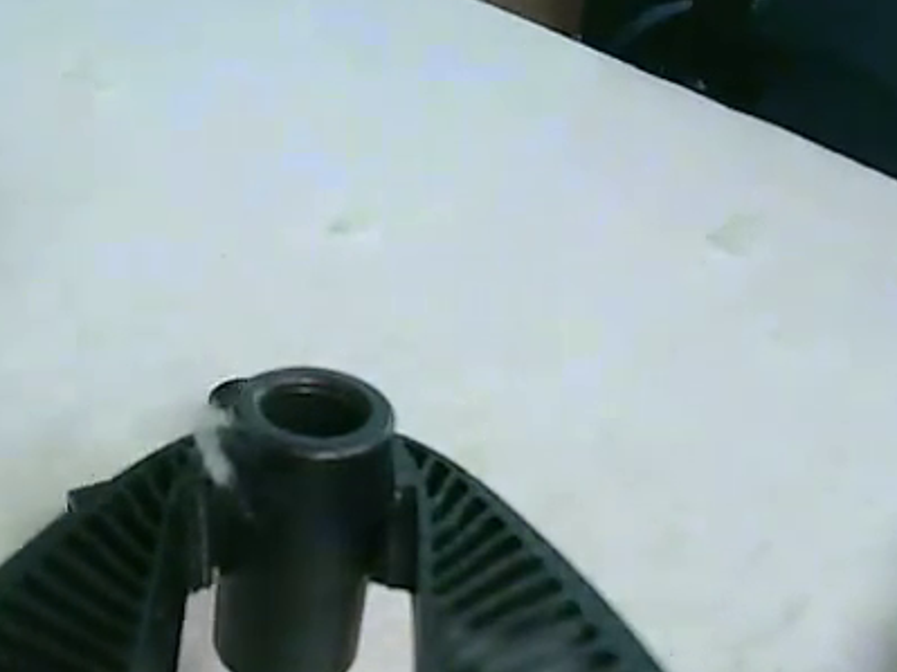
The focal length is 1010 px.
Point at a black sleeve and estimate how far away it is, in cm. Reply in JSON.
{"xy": [300, 524], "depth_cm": 11.7}
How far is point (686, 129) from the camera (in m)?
0.43
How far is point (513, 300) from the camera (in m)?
0.33
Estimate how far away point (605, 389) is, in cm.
30.0
